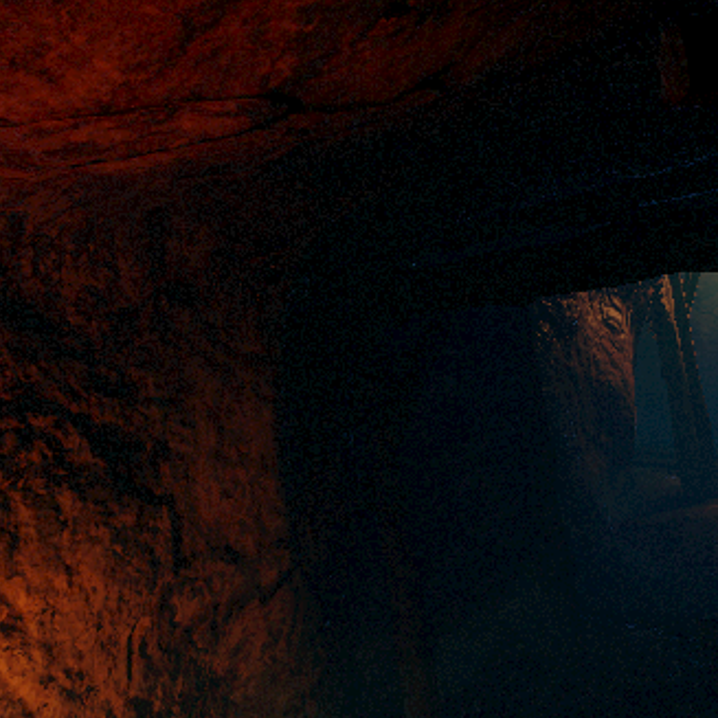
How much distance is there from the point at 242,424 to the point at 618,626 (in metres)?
5.19

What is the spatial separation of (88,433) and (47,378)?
0.43 m

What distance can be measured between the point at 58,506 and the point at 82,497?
0.16 m

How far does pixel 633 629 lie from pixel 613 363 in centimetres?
418

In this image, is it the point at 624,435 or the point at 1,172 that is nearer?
the point at 1,172

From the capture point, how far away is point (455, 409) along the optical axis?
7.17 meters

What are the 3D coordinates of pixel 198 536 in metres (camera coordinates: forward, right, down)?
(5.02, -1.13, 1.23)

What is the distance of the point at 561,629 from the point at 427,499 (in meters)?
2.39

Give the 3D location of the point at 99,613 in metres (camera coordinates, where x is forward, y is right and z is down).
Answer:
(4.37, -1.58, 1.52)

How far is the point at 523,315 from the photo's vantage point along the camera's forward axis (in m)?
7.72

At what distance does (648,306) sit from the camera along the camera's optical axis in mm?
11718

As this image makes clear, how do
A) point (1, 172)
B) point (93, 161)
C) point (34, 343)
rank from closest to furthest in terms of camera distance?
1. point (93, 161)
2. point (1, 172)
3. point (34, 343)

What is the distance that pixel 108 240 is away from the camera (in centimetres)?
418

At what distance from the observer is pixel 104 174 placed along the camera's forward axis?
10.3 ft

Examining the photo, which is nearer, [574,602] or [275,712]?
[275,712]

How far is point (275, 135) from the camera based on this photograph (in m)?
2.63

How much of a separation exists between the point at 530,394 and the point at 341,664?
10.9 ft

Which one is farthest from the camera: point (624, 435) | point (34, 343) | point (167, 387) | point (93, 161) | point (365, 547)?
point (624, 435)

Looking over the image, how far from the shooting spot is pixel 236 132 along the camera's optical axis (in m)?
2.49

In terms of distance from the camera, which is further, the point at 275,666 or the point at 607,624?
the point at 607,624

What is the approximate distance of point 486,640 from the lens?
7424mm

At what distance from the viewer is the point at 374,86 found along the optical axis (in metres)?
2.20

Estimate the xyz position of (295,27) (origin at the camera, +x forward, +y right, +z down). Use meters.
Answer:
(1.75, -0.17, -0.86)
